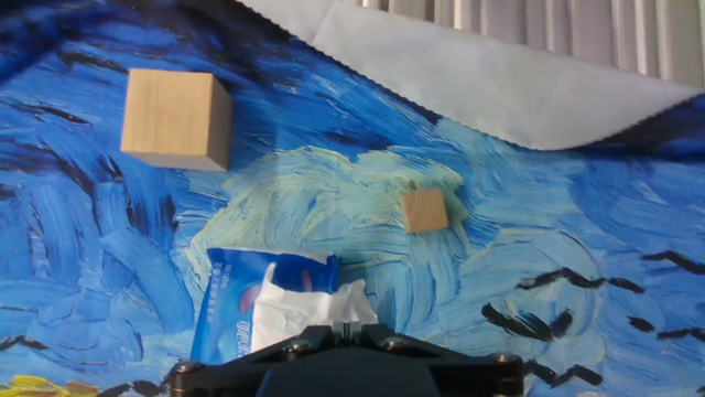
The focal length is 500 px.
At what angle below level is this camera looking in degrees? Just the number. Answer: 83
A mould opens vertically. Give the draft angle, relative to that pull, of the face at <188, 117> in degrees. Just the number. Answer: 89
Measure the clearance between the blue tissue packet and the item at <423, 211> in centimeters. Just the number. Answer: 5.5
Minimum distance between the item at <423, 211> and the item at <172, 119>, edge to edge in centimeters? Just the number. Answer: 13.5
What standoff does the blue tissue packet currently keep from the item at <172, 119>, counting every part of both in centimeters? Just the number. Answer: 5.9
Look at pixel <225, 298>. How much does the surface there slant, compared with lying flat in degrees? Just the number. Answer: 11
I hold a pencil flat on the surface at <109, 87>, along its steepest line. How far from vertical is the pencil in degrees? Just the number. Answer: 90
